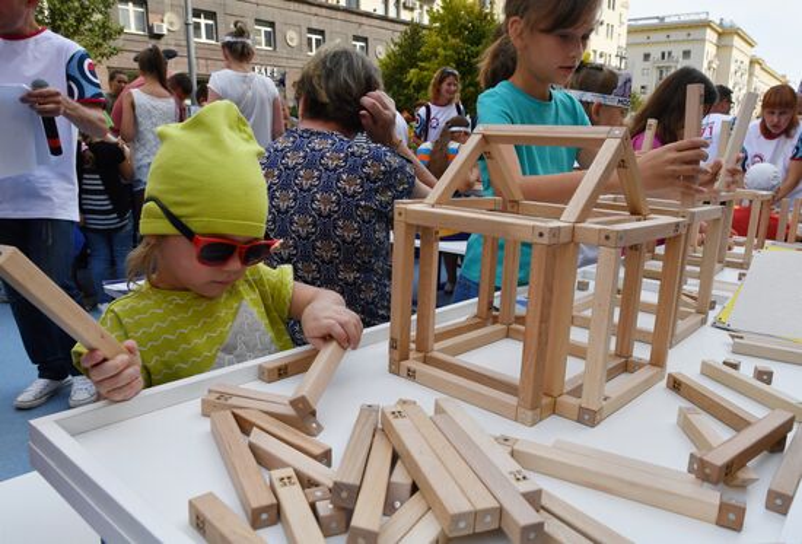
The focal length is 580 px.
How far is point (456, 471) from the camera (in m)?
0.752
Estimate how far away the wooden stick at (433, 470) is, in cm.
74.6
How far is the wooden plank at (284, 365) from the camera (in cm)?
120.2
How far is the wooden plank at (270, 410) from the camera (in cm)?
97.8
